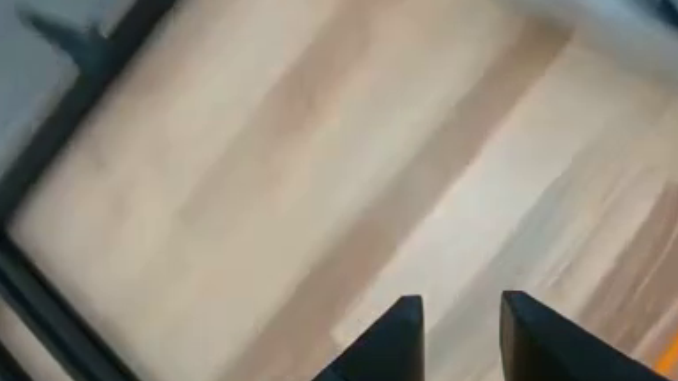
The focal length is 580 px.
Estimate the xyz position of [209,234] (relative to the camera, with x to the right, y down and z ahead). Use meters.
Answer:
(-0.080, 0.028, 0.373)

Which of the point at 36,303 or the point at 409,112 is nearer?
the point at 409,112

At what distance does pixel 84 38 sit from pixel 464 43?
9.66 inches

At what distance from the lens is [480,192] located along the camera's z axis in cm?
32.2

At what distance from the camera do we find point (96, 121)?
415 millimetres

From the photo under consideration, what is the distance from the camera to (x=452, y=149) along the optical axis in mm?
332

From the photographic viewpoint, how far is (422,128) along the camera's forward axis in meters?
0.34

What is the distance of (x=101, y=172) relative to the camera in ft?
1.34

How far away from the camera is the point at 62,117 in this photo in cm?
41.3

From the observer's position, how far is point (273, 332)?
0.35 m

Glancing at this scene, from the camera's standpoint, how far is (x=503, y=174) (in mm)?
320

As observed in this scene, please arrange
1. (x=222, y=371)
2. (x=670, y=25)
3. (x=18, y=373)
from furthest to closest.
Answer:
(x=18, y=373) > (x=222, y=371) > (x=670, y=25)

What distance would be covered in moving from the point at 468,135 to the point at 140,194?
0.22 m

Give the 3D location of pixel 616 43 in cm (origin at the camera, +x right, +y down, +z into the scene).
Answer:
(14.8, -7.9, 29.4)

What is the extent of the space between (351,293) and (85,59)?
0.23 m

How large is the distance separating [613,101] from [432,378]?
7.26 inches

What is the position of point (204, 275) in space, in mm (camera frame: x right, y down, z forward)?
(-83, 54, 370)

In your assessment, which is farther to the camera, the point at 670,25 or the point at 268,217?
the point at 268,217

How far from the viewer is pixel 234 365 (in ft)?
1.16

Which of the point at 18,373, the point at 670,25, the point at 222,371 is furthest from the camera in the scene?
the point at 18,373

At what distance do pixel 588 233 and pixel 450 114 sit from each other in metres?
0.10

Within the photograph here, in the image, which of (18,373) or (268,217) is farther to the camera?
(18,373)

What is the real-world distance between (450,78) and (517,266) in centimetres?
11.7
